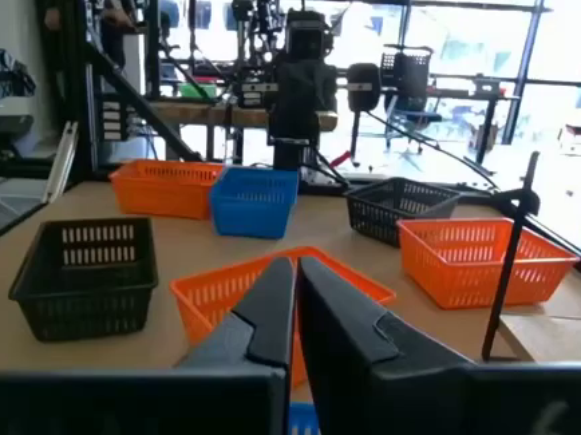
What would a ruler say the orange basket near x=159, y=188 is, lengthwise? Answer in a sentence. The object referred to as the orange basket near x=159, y=188 is roughly 141 mm long.
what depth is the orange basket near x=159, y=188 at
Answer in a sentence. Seen from the camera, the orange basket near x=159, y=188 lies at a depth of 632 mm.
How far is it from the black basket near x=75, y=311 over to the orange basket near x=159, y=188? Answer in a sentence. The 3D distance between the black basket near x=75, y=311 and the orange basket near x=159, y=188 comes to 291 mm.
